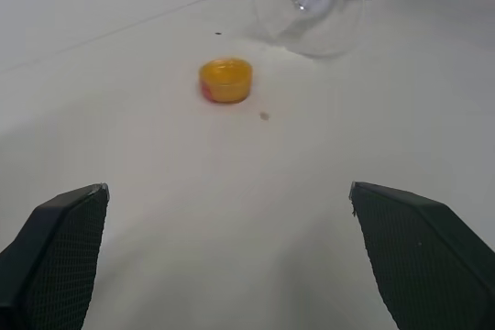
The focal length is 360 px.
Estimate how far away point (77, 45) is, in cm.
23.5
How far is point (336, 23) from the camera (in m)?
0.243
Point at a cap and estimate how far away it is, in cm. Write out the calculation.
Pixel: (225, 81)
Endpoints: (199, 81), (251, 81)
Span in the image = 251 − 199 = 52 px
Actual span ≈ 2.8 cm
Distance from the camera = focal length × actual span / span in the image = 360 × 2.8 / 52 = 19.4 cm
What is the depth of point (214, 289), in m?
0.126
